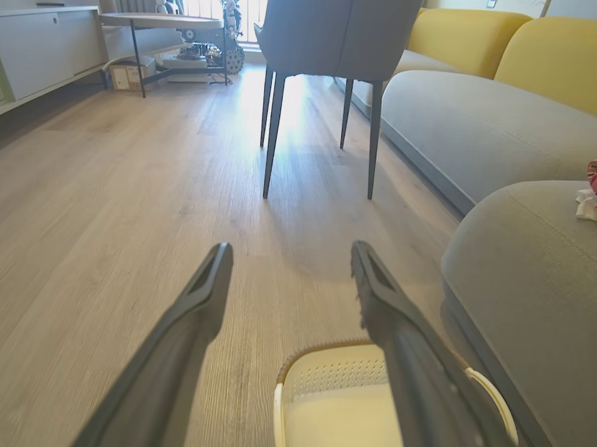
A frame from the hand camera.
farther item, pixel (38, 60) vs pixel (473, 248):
pixel (38, 60)
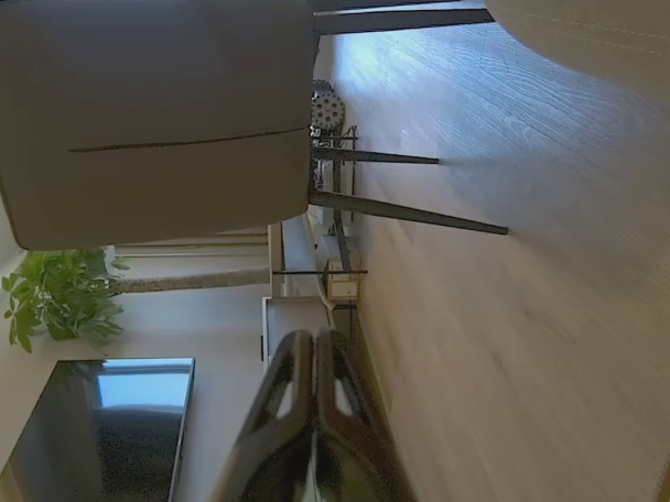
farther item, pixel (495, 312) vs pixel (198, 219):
pixel (495, 312)
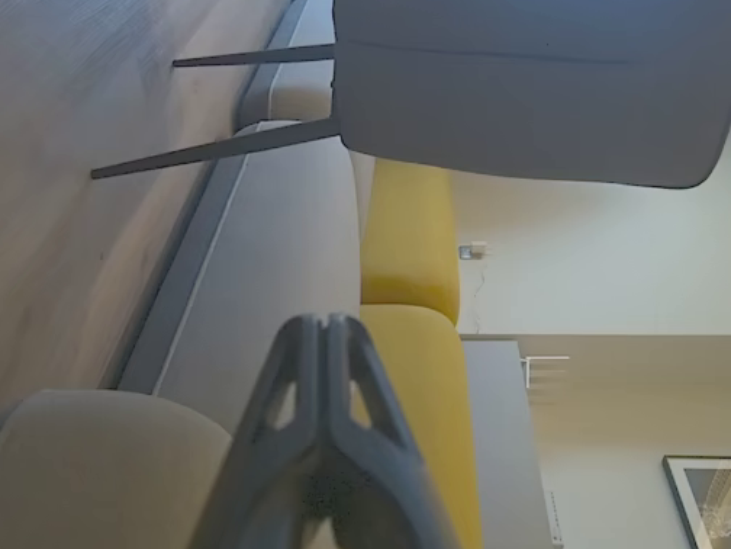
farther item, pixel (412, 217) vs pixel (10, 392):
pixel (412, 217)
